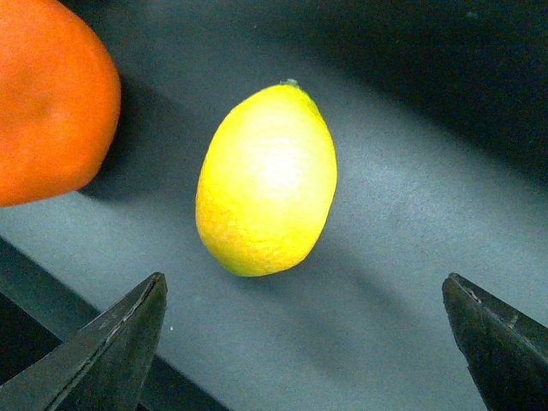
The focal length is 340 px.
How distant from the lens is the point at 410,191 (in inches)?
6.34

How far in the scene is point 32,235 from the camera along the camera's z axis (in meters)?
0.192

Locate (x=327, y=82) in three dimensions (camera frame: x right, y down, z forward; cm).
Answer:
(2.7, -6.3, 16.9)

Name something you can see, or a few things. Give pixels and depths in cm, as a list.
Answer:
- lemon (266, 180): 12.4 cm
- orange (44, 103): 12.6 cm

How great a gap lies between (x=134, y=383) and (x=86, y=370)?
22mm

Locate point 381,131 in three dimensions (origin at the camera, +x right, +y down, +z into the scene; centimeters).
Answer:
(5.2, -3.8, 16.4)

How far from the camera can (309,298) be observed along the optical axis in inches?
6.54

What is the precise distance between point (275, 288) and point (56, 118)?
11.9 cm

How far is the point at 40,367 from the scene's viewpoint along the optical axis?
0.063 m

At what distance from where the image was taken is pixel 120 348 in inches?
2.94

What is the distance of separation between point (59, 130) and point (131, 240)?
6.9cm

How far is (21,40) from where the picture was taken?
4.67 inches

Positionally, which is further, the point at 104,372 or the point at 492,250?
the point at 492,250

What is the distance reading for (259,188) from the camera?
0.124 metres

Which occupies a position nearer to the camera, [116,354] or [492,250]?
[116,354]

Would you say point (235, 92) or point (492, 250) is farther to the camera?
point (235, 92)

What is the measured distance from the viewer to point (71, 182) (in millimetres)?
150

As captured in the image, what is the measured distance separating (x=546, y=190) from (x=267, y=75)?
0.464 ft
